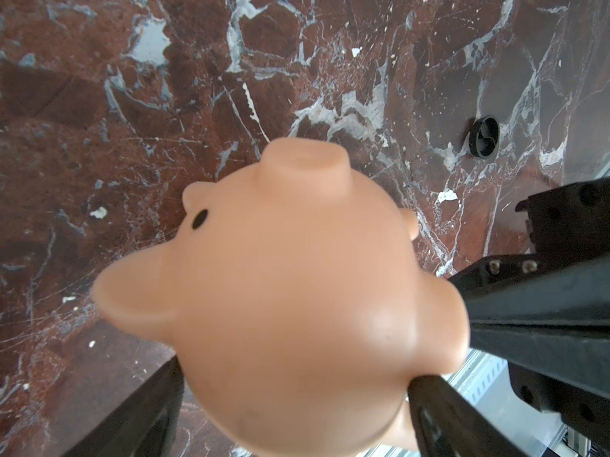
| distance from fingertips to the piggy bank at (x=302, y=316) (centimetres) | 4.1 |
